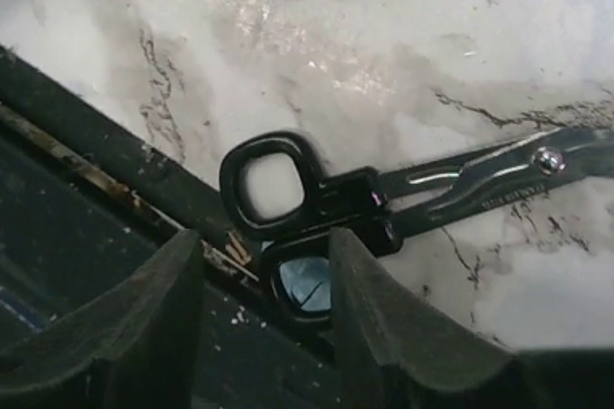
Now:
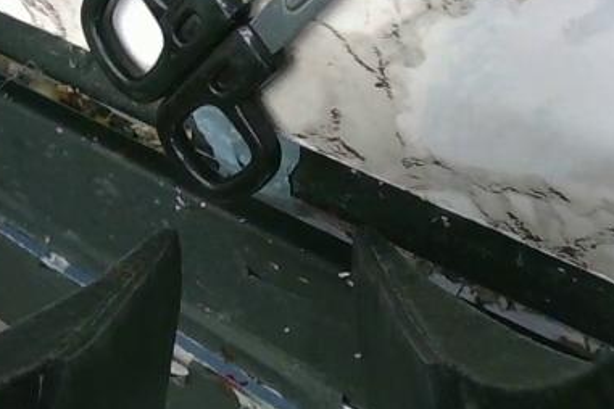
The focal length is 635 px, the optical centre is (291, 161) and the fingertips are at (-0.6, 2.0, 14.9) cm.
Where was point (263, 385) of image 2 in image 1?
out of view
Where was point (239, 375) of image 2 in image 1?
out of view
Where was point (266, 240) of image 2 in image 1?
[316, 364]
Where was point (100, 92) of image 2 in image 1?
[163, 202]
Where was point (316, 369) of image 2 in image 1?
out of view
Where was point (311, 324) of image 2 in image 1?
out of view
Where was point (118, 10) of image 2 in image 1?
[259, 166]
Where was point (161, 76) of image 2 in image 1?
[286, 227]
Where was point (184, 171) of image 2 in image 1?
[272, 300]
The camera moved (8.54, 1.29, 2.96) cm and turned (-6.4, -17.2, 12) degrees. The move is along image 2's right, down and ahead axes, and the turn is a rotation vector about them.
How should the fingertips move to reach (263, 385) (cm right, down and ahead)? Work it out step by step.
Match in image 1: out of view, so can't triangulate
Depth: about 19.4 cm
Right of the camera = (x - centre x) * depth / focal length = (263 - 291) * 19.4 / 635 = -0.9 cm
Down from the camera = (y - centre y) * depth / focal length = (385 - 161) * 19.4 / 635 = 6.8 cm
From the fingertips = (right, down, depth) - fingertips = (-0.9, 6.8, 19.4) - (-0.6, 2.0, 14.9) = (-0.3, 4.8, 4.5) cm
Between the fingers? no
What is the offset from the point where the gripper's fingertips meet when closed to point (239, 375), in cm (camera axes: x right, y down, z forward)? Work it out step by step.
Match in image 1: out of view, so can't triangulate
Depth: about 19.7 cm
Right of the camera = (x - centre x) * depth / focal length = (239 - 291) * 19.7 / 635 = -1.6 cm
Down from the camera = (y - centre y) * depth / focal length = (375 - 161) * 19.7 / 635 = 6.6 cm
From the fingertips = (right, down, depth) - fingertips = (-1.6, 6.6, 19.7) - (-0.6, 2.0, 14.9) = (-1.0, 4.6, 4.8) cm
Between the fingers? no
